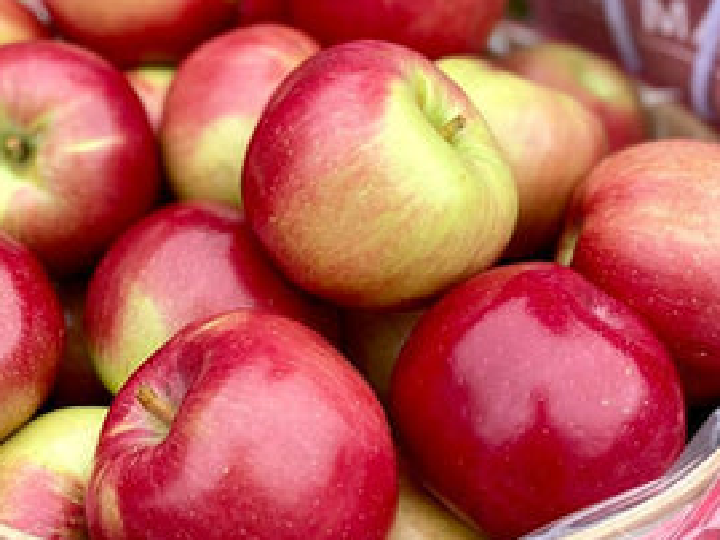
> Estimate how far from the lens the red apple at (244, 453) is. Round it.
It's roughly 0.56 metres from the lens.
